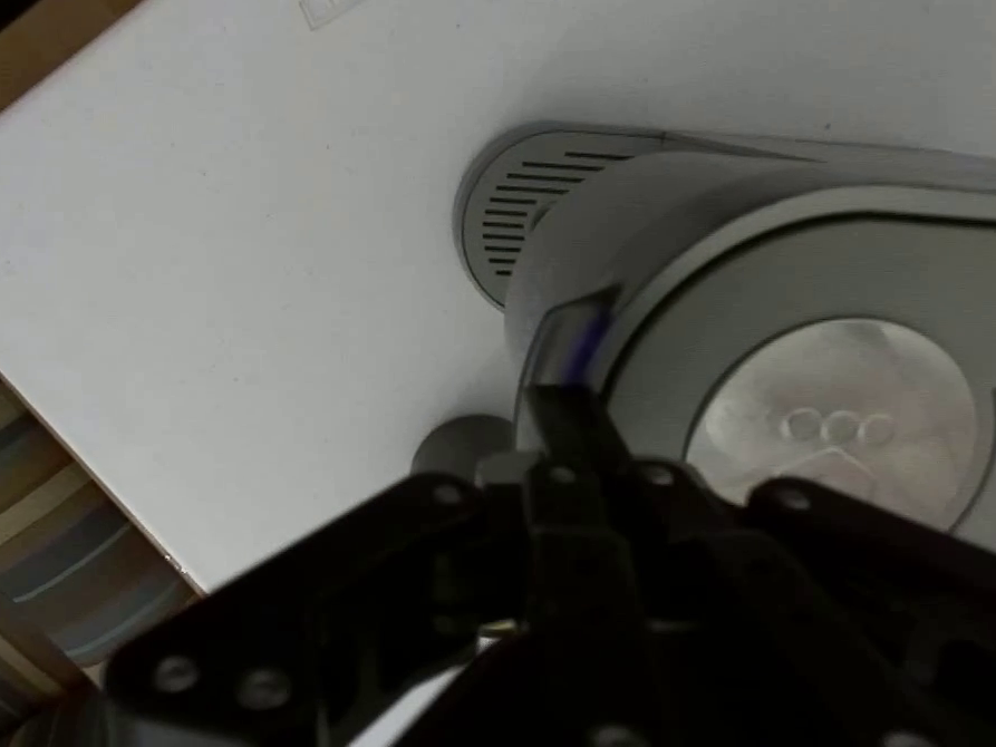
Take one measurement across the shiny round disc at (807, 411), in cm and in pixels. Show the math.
Real size ≈ 6.0 cm
Edge pixels: (710, 399), (978, 432)
Size in the image = √((978 - 710)² + (432 - 399)²) = 270 px
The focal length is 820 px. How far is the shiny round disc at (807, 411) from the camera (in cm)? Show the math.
Distance from the camera = focal length × real size / size in the image = 820 × 6.0 / 270 = 18.2 cm
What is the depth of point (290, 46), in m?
0.429
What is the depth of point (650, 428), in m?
0.186
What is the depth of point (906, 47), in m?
0.447
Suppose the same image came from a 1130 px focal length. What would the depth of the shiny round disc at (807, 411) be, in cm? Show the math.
Distance from the camera = focal length × real size / size in the image = 1130 × 6.0 / 270 = 25.1 cm
